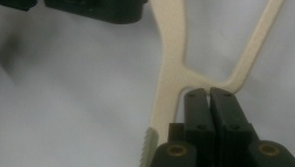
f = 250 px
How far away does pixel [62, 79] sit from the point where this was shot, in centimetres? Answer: 17.5 cm, roughly.
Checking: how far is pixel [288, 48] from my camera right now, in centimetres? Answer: Depth: 10.9 cm.
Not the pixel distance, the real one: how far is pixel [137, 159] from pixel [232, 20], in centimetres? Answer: About 9.0 cm, straight-line.
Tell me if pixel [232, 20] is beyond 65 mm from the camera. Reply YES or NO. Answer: YES
